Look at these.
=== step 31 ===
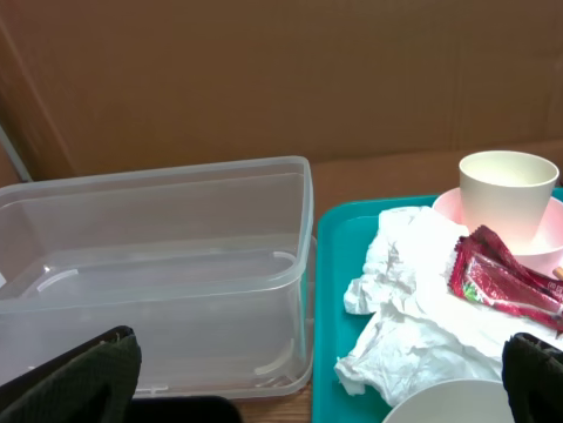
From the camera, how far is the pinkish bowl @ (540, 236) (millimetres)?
323
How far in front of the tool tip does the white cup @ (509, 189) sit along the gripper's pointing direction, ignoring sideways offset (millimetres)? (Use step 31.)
202
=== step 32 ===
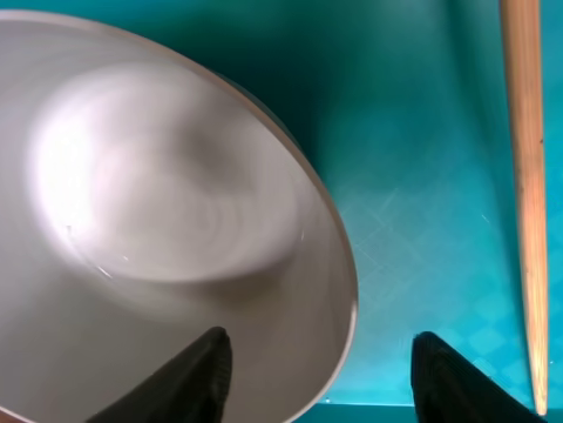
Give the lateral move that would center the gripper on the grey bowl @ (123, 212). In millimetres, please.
left by 67
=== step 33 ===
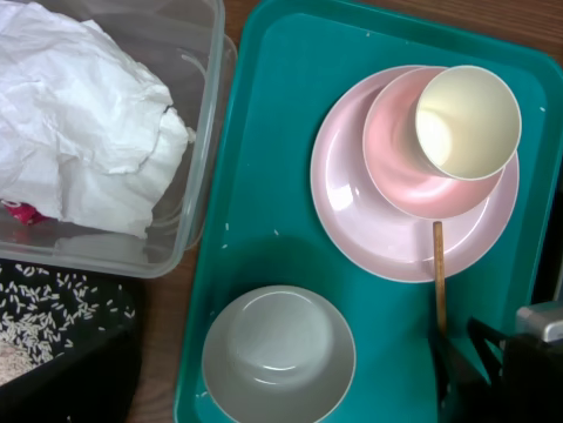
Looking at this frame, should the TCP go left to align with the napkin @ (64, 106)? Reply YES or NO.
YES
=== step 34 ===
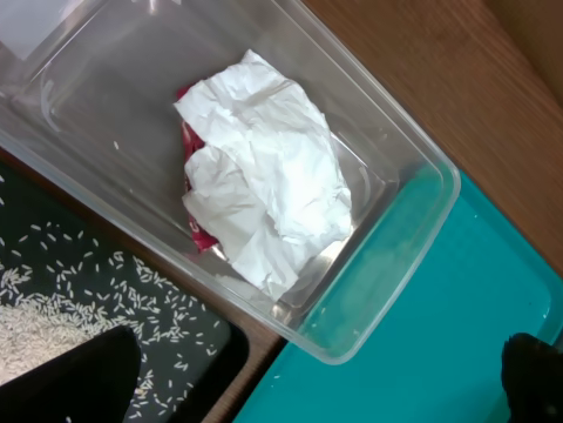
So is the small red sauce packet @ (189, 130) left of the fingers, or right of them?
left
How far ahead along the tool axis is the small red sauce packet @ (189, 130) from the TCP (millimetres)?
218
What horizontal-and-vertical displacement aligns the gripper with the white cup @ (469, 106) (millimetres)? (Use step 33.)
right by 112; up by 17
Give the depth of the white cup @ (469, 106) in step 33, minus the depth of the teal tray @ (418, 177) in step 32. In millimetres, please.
168
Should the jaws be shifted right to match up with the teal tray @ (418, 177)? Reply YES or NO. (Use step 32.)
YES
